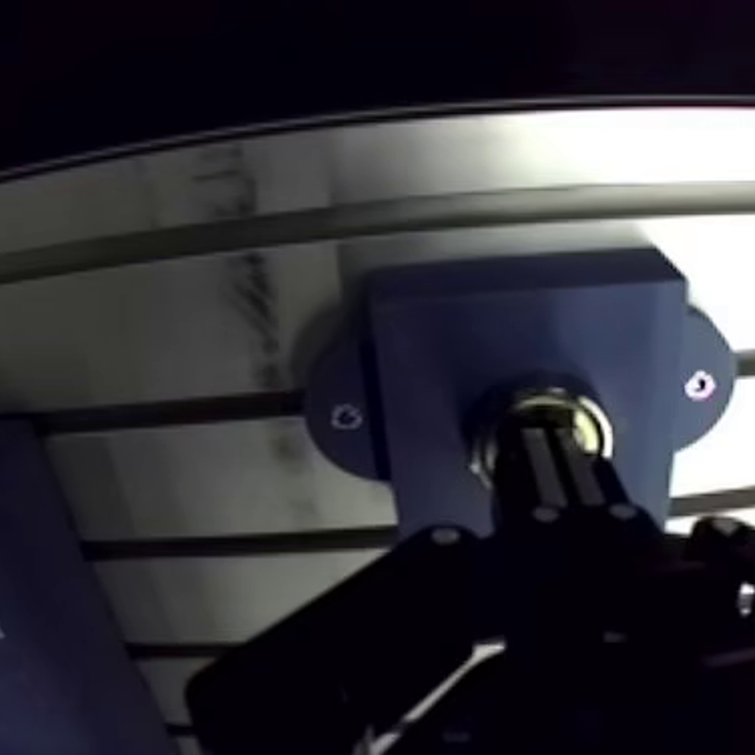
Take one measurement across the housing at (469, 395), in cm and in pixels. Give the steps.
Physical span: about 11.8 cm
Edge pixels: (305, 407), (734, 378)
Span in the image = sqrt((734 - 305)^2 + (407 - 378)^2) = 430 px
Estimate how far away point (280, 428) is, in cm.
21.7
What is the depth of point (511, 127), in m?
0.18
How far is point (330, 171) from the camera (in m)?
0.18
